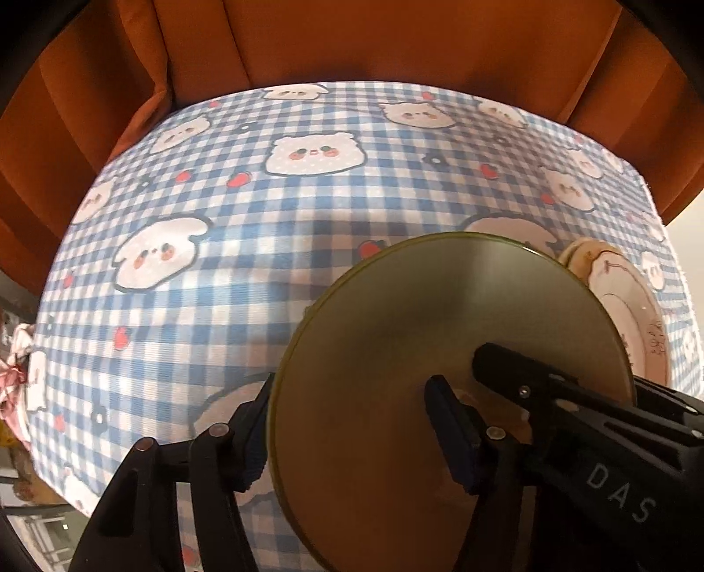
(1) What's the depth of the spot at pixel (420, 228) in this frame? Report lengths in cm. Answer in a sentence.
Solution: It's roughly 21.0 cm from the lens.
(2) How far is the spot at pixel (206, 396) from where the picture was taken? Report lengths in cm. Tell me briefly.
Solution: Roughly 15.5 cm.
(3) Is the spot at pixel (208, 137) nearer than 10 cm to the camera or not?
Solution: No
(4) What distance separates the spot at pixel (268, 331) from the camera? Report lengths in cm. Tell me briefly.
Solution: Close to 17.4 cm.
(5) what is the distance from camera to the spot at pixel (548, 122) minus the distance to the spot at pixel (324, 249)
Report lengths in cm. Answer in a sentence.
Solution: I'd say 12.1 cm.
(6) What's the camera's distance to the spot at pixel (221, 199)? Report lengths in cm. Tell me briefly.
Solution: Around 21.6 cm.
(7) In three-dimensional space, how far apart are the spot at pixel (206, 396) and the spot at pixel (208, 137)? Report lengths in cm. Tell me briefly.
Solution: Straight line: 31.2 cm.
